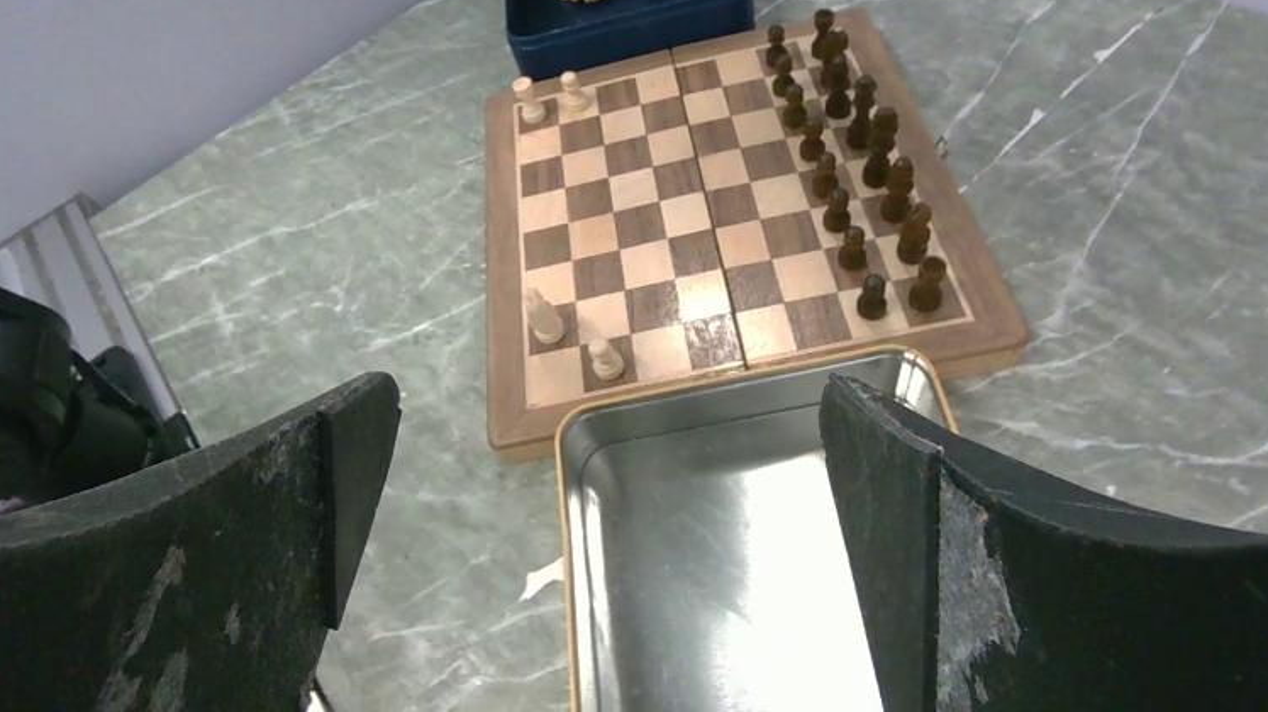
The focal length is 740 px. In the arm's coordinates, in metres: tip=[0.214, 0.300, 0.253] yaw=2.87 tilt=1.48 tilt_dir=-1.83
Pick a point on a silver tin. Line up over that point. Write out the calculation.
Silver tin: pixel (717, 560)
Where the gripper would land: (715, 632)
Gap right in the image ≈ 0.003 m
Gap up in the image ≈ 0.033 m
Image right, in the arm's axes = (cos(yaw), sin(yaw)) = (cos(2.87), sin(2.87)) = (-0.963, 0.268)
Image up, in the arm's axes = (-sin(yaw), cos(yaw)) = (-0.268, -0.963)
Move = gap right × image right + gap up × image up = 0.003 × (-0.963, 0.268) + 0.033 × (-0.268, -0.963) = (-0.012, -0.031) m
Target = tip + move = (0.214, 0.300) + (-0.012, -0.031) = (0.202, 0.269) m
Distance to move = √((-0.012)² + (-0.031)²) = 0.033 m
Lined up before the move (within 0.02 m)? 0.033 ≥ 0.02, so no
